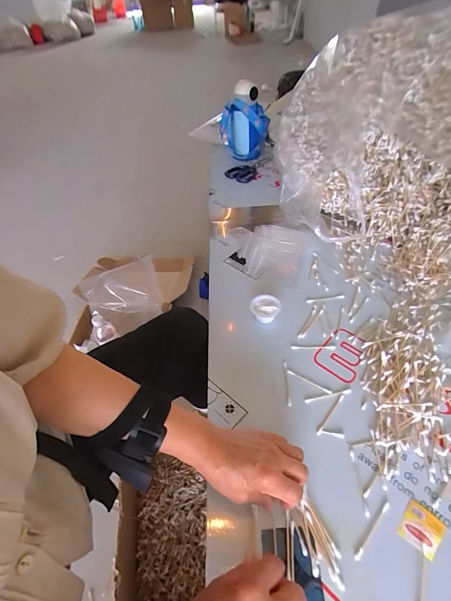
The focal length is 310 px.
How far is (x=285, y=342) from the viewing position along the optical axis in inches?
21.26

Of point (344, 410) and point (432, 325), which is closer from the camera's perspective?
point (344, 410)

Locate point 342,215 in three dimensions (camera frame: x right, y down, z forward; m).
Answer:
(0.279, -0.203, 0.746)

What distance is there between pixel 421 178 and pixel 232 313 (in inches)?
18.47

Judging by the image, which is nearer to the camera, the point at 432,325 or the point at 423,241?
the point at 432,325

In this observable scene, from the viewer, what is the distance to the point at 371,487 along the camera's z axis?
388 mm

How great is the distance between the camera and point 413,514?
1.202 feet

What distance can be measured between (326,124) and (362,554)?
72.5cm

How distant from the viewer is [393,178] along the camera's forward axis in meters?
0.65

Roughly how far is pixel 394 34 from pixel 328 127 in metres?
0.18

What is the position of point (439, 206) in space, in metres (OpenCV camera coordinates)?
(0.427, -0.188, 0.621)

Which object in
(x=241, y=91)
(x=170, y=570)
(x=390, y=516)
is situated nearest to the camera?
(x=390, y=516)

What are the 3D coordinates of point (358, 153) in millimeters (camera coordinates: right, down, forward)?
(271, -300, 637)

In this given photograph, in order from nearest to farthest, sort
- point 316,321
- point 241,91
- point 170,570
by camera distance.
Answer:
point 316,321 < point 170,570 < point 241,91

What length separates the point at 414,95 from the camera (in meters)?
0.58

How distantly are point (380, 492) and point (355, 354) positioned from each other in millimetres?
199

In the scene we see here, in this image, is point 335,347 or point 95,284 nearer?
point 335,347

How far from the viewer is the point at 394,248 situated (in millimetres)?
672

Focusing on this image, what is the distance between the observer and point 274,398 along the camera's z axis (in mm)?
474

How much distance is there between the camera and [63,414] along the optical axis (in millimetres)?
308

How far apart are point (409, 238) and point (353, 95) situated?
1.006 feet

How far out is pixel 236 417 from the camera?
46.2 cm

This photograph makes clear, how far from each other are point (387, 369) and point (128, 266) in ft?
3.24
